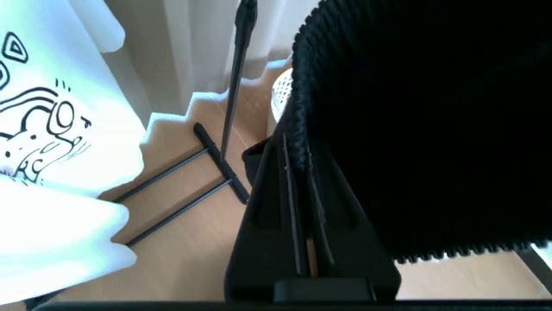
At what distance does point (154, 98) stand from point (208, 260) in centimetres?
65.4

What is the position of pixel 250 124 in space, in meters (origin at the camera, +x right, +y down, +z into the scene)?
(-0.107, -0.143, 1.291)

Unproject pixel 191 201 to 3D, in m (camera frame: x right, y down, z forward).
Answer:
(-0.328, 0.184, 1.115)

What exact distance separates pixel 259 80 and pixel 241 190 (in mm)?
557

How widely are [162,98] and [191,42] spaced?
29.8cm

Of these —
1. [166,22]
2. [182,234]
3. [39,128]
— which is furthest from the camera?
[182,234]

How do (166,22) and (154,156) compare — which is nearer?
(166,22)

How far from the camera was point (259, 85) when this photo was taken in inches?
53.74

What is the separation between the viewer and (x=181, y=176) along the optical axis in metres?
1.15

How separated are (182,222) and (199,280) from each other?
22.6 cm

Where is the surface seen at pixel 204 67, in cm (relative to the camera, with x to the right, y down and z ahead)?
(-25.5, -32.6, 103.1)

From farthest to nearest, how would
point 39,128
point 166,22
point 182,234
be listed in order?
point 182,234 > point 166,22 > point 39,128

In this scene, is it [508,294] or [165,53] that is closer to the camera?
[165,53]

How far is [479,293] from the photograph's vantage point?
121.7cm

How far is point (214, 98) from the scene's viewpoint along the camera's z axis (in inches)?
49.86

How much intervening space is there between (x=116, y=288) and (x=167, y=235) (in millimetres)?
235

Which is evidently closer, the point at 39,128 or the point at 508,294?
the point at 39,128

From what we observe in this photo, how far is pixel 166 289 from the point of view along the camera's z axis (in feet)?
3.25

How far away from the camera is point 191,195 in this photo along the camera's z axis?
113.2cm

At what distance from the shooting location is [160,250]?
1036mm

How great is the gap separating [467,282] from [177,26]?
5.041 ft

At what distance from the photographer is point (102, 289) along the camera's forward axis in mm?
954

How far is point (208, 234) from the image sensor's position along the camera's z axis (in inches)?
42.95
